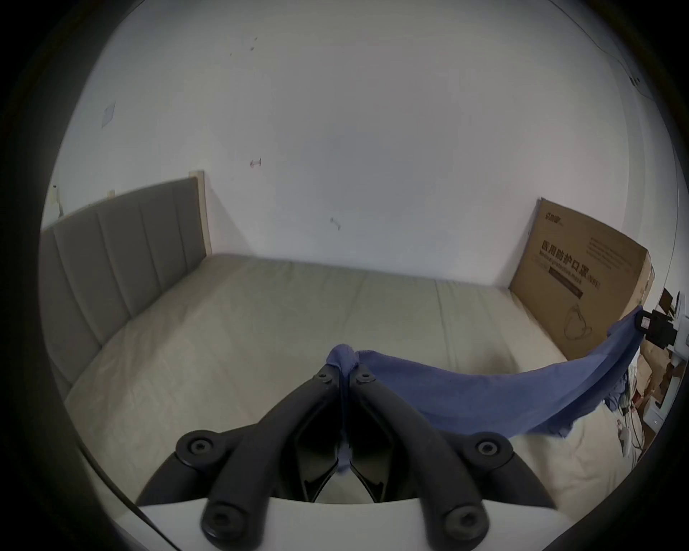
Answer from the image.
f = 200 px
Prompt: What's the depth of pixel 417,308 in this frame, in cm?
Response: In this image, the depth of pixel 417,308 is roughly 61.4 cm.

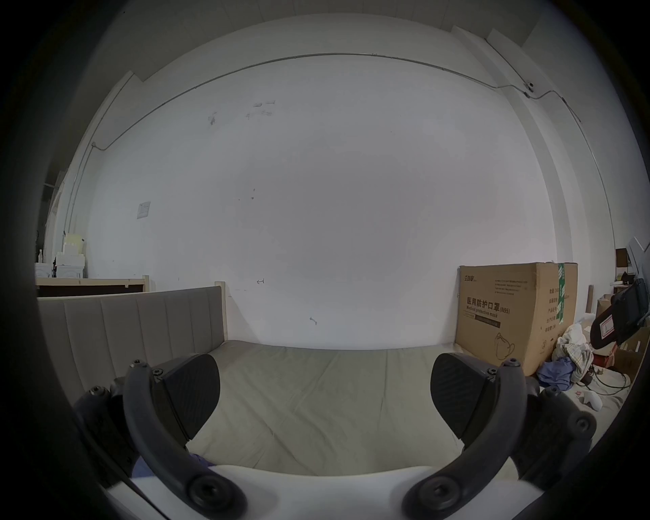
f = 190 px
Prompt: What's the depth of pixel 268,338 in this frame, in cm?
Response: In this image, the depth of pixel 268,338 is roughly 111.3 cm.

